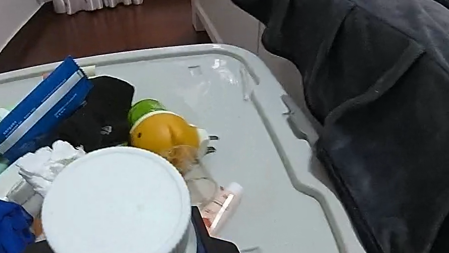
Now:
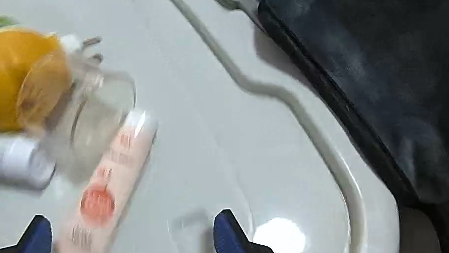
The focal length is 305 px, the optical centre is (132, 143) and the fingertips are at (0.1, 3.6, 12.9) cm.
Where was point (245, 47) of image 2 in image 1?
[302, 163]
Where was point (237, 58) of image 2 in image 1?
[296, 169]
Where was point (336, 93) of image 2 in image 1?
[350, 199]
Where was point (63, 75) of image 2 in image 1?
[195, 152]
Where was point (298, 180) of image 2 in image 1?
[315, 244]
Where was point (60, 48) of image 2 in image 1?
[198, 136]
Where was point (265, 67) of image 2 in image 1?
[311, 177]
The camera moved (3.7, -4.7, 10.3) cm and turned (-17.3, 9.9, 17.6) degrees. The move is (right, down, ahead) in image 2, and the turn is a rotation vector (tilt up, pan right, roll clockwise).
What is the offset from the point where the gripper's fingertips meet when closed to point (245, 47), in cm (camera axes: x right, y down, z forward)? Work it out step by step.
Match in image 1: (302, 163)
Lens distortion: too large to triangulate
Estimated depth: about 16.9 cm
Right of the camera: about 6.8 cm
Down from the camera: about -5.8 cm
From the fingertips = (right, down, depth) - fingertips = (6.8, -5.8, 16.9) - (0.1, 3.6, 12.9) = (6.7, -9.4, 4.0) cm
Is that point where the fingertips would close? no
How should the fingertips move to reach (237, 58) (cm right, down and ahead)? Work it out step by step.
Match in image 1: (296, 169)
Lens distortion: too large to triangulate
Estimated depth: about 16.8 cm
Right of the camera: about 6.2 cm
Down from the camera: about -5.0 cm
From the fingertips = (right, down, depth) - fingertips = (6.2, -5.0, 16.8) - (0.1, 3.6, 12.9) = (6.1, -8.6, 3.9) cm
Is that point where the fingertips would close? no
